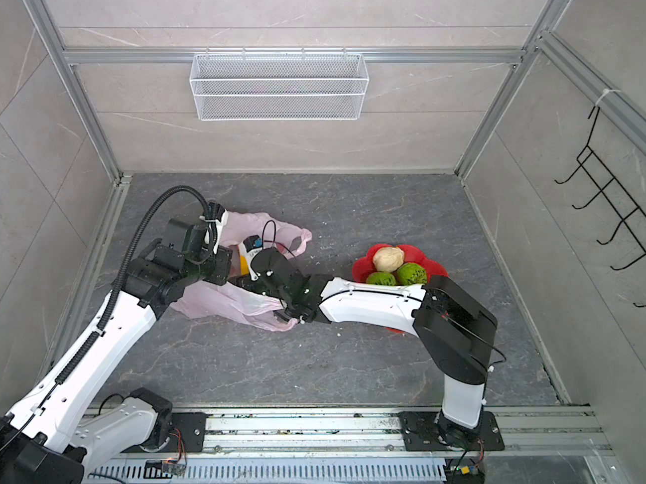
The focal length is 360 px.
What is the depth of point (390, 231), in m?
1.086
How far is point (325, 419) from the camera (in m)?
0.778
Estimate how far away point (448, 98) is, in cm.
105.5
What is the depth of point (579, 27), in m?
0.808
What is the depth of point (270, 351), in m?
0.860
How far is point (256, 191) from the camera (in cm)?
118.6
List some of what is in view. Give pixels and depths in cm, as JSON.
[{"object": "aluminium mounting rail", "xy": [232, 433], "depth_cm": 76.2}, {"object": "white wire mesh basket", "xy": [218, 93], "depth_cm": 95.5}]
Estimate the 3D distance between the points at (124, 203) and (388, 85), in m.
0.875
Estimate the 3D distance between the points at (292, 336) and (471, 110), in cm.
84.3
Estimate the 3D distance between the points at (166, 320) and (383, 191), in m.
0.763
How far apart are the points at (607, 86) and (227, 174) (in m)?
0.975
